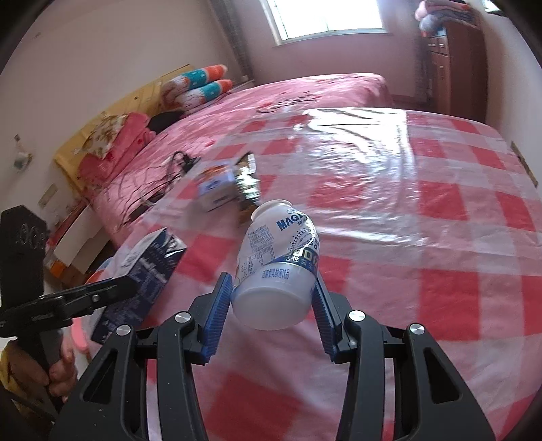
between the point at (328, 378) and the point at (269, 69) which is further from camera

the point at (269, 69)

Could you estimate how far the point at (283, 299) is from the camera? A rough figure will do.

0.1 m

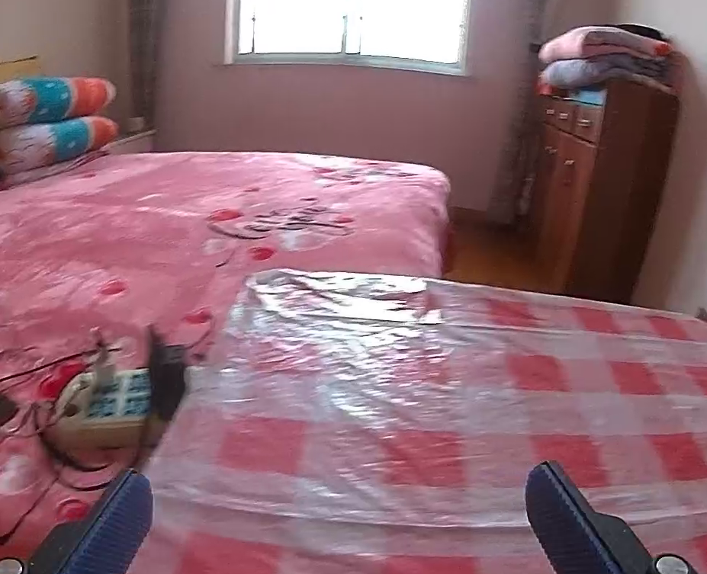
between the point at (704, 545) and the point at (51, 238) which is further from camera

the point at (51, 238)

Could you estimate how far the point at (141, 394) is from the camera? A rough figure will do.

0.5 m

